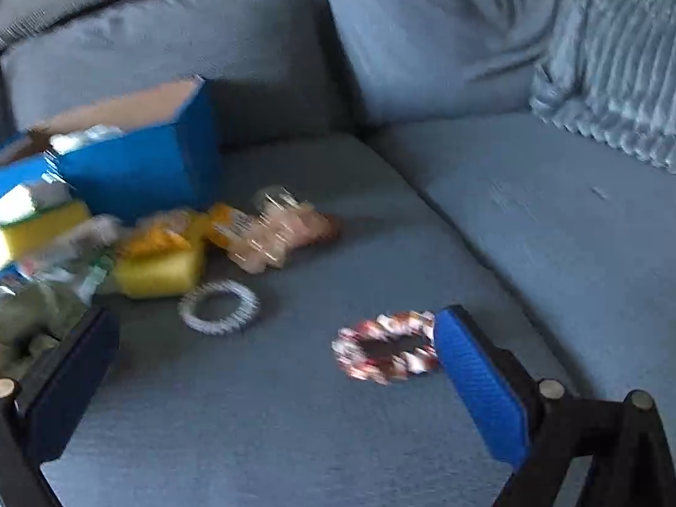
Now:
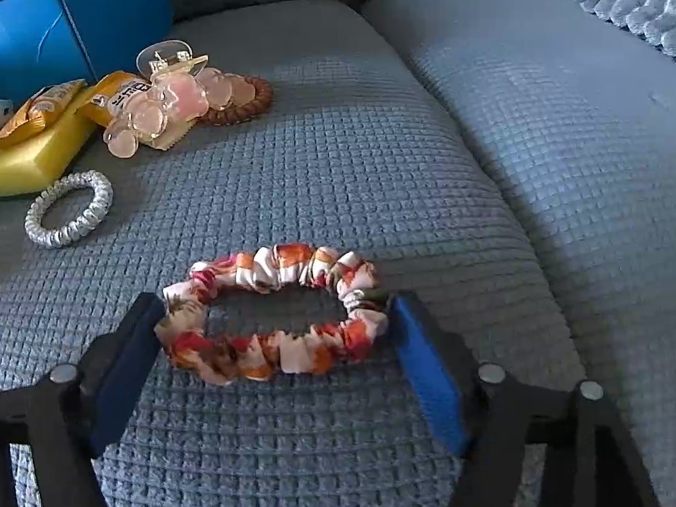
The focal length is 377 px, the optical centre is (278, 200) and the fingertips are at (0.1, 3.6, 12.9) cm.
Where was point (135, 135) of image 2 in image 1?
[262, 257]
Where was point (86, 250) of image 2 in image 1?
[252, 334]
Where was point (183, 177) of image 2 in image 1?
[304, 285]
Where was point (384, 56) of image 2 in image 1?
[402, 188]
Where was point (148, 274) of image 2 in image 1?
[312, 342]
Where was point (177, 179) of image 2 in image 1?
[301, 287]
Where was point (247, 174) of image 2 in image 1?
[346, 281]
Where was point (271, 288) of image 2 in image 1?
[392, 338]
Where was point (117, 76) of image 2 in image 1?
[221, 207]
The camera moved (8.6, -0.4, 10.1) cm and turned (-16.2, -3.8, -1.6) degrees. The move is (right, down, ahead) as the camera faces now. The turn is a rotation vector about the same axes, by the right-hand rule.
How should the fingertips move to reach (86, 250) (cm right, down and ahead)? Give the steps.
Match in image 1: (252, 334)
Lens distortion: too large to triangulate
Estimated depth ≈ 15.6 cm
Right of the camera ≈ -8.8 cm
Down from the camera ≈ 2.3 cm
From the fingertips = (right, down, depth) − fingertips = (-8.8, 2.3, 15.6) − (0.1, 3.6, 12.9) = (-8.9, -1.3, 2.7) cm
If I closed now, would that point be between the fingertips? no
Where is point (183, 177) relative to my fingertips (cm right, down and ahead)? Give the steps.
Match in image 1: (304, 285)
Lens distortion: small
Corrected for the turn = (304, 285) rotated by (16.2, 3.8, 1.6) degrees = (328, 178)
Parallax in x = 328 − 183 = 145 px
Pixels from centre = 328 − 278 = 50 px
Depth = (focal length × move right − pixels from centre × move ahead) / parallax = (377 × 8.6 − 50 × 10.1) / 145 = (3242.2 − 505) / 145 = 2737.2 / 145 = 18.9 cm
Right of the camera = (x − centre x) × depth / focal length = (183 − 278) × 18.9 / 377 = -4.8 cm
Down from the camera = (y − centre y) × depth / focal length = (177 − 200) × 18.9 / 377 = -1.2 cm
From the fingertips = (right, down, depth) − fingertips = (-4.8, -1.2, 18.9) − (0.1, 3.6, 12.9) = (-4.9, -4.8, 6.0) cm
If I closed now, would that point be between the fingertips? no
